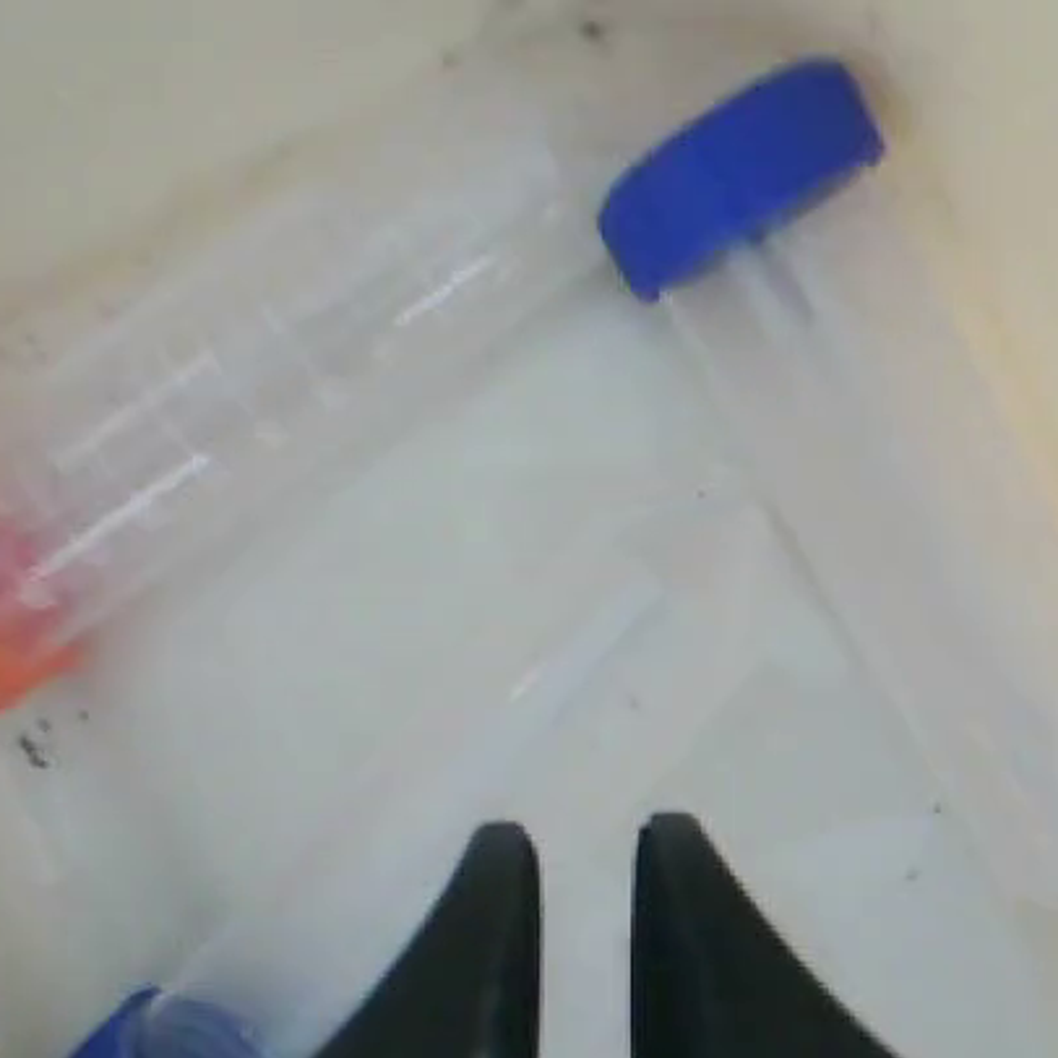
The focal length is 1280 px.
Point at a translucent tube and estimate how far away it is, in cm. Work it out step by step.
Location: (105, 431)
Endpoints: (213, 203), (379, 450)
Size in pixels = sqrt((379 - 213)^2 + (450 - 203)^2) = 298 px
True size: about 3.8 cm
Depth = focal length * true size / size in pixels = 1280 * 3.8 / 298 = 16.3 cm
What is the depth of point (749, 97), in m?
0.150
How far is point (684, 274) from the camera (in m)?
0.159
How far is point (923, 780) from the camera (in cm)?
17.9
